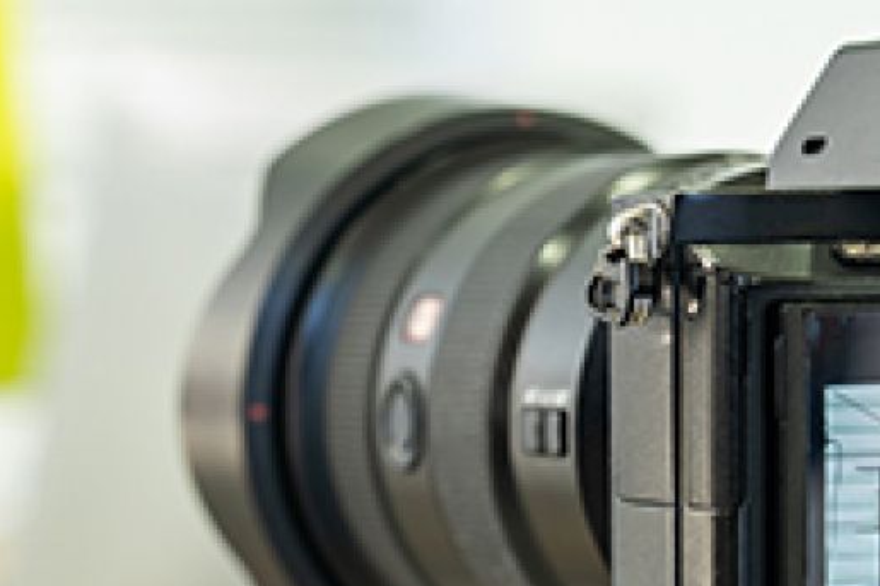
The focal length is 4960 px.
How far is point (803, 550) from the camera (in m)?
0.639
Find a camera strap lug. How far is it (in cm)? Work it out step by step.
Pixel: (631, 263)
Opposite edges: (614, 323), (651, 199)
Size in the image = sqrt((651 - 614)^2 + (323 - 199)^2) = 129 px
True size: about 1.7 cm
Distance = focal length * true size / size in the image = 4960 * 1.7 / 129 = 65.4 cm
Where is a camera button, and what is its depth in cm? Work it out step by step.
Pixel: (402, 424)
Opposite edges: (402, 375), (402, 470)
Size in the image = 470 - 375 = 95 px
True size: about 1.4 cm
Distance = focal length * true size / size in the image = 4960 * 1.4 / 95 = 73.1 cm
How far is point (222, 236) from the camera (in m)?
1.100
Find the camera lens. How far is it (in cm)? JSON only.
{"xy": [426, 397], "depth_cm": 73.9}
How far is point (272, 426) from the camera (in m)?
0.776
